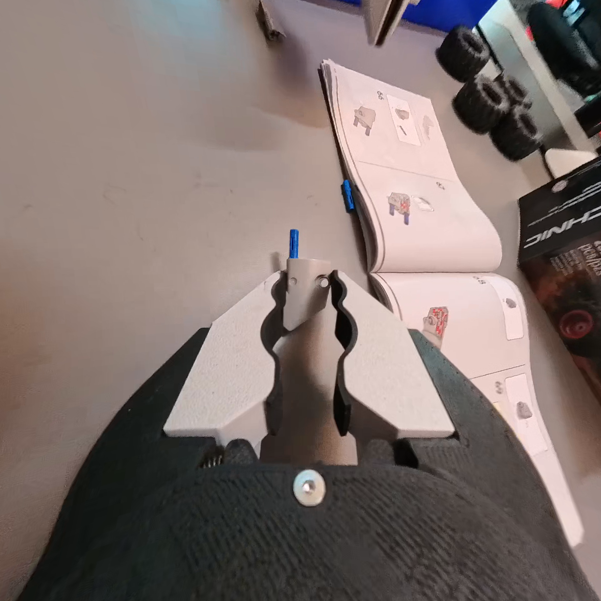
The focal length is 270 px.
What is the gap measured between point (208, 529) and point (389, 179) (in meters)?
0.226

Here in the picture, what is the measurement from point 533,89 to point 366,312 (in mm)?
544

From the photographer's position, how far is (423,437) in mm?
62

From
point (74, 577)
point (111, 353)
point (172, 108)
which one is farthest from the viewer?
point (172, 108)

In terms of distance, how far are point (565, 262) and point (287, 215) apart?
0.762 ft

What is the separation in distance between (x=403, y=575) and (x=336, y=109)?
0.264 metres

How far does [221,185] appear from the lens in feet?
0.535

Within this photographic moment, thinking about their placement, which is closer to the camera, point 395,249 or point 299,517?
point 299,517

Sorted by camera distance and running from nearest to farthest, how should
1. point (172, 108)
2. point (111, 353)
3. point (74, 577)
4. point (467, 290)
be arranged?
point (74, 577), point (111, 353), point (172, 108), point (467, 290)

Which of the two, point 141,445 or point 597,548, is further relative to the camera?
point 597,548

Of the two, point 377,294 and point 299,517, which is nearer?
point 299,517

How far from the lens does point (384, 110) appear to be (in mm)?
241

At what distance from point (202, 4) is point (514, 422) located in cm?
37.9

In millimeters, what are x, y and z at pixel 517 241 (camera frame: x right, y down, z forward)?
(214, -59, 259)

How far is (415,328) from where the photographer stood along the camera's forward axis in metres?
0.164

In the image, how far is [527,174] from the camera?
0.308 meters

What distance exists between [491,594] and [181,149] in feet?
0.669

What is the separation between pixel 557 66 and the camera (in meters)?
1.488

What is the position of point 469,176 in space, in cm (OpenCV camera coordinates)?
(16.7, -12.3, 26.2)

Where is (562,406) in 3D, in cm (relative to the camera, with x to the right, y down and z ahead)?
(21.1, 8.4, 21.3)

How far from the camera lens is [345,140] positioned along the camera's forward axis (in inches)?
8.24

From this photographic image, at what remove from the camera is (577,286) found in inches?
8.45

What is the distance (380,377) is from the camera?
0.075 m
